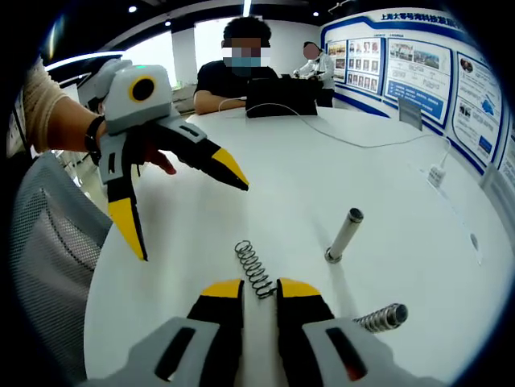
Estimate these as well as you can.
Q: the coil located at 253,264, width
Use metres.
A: 0.017 metres.
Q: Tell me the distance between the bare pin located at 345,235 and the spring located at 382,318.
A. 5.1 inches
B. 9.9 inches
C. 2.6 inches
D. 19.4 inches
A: C
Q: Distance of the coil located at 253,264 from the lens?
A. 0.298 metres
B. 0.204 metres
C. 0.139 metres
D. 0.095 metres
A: C
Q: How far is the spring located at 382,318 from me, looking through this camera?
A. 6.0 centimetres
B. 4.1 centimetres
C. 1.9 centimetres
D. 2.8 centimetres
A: A
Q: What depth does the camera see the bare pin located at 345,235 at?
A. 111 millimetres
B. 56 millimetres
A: A
